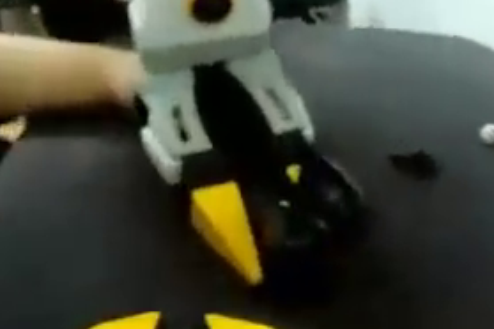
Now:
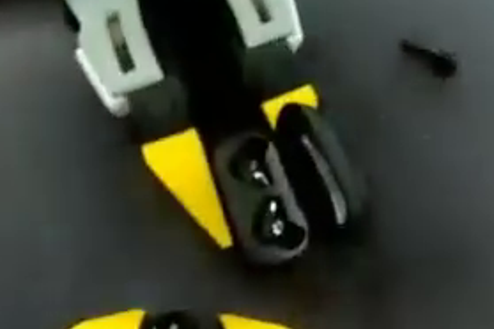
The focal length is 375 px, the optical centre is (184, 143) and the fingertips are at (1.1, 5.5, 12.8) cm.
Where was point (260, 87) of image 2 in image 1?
[285, 157]
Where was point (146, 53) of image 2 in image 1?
[199, 132]
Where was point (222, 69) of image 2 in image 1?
[254, 151]
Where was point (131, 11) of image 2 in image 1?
[190, 105]
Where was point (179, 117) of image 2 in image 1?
[222, 175]
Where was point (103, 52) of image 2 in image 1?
[167, 128]
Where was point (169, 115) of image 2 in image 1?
[213, 172]
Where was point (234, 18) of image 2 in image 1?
[264, 116]
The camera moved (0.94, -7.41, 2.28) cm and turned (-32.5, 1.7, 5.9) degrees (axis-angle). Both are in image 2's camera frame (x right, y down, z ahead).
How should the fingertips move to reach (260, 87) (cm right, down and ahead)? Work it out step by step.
Same point in image 1: (285, 157)
Lens distortion: small
Without the rotation = (285, 157) rotated by (32.5, -1.7, -5.9) degrees = (277, -88)
Disparity in y = -88 - 87 = -175 px
Pixels from centre = -88 - 143 = -231 px
Depth = (focal length * move down - pixels from centre * move ahead) / disparity = (375 * (-7.41) - (-231) * 2.28) / (-175) = (-2778.75 - (-526.68)) / (-175) = -2252.07 / (-175) = 12.9 cm
Right of the camera = (x - centre x) * depth / focal length = (260 - 184) * 12.9 / 375 = 2.6 cm
Down from the camera = (y - centre y) * depth / focal length = (87 - 143) * 12.9 / 375 = -1.9 cm
From the fingertips = (right, down, depth) - fingertips = (2.6, -1.9, 12.9) - (1.1, 5.5, 12.8) = (1.5, -7.4, 0.1) cm
Would closing now pinch that exact spot? no
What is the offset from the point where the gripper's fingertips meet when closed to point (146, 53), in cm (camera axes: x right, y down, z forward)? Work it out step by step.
Same point in image 1: (199, 132)
Lens distortion: small
Without the rotation = (199, 132) rotated by (32.5, -1.7, -5.9) degrees = (175, -112)
Disparity in y = -112 - 53 = -165 px
Pixels from centre = -112 - 143 = -255 px
Depth = (focal length * move down - pixels from centre * move ahead) / disparity = (375 * (-7.41) - (-255) * 2.28) / (-165) = (-2778.75 - (-581.4)) / (-165) = -2197.35 / (-165) = 13.3 cm
Right of the camera = (x - centre x) * depth / focal length = (146 - 184) * 13.3 / 375 = -1.3 cm
Down from the camera = (y - centre y) * depth / focal length = (53 - 143) * 13.3 / 375 = -3.2 cm
From the fingertips = (right, down, depth) - fingertips = (-1.3, -3.2, 13.3) - (1.1, 5.5, 12.8) = (-2.4, -8.7, 0.5) cm
Would closing now pinch that exact spot? no
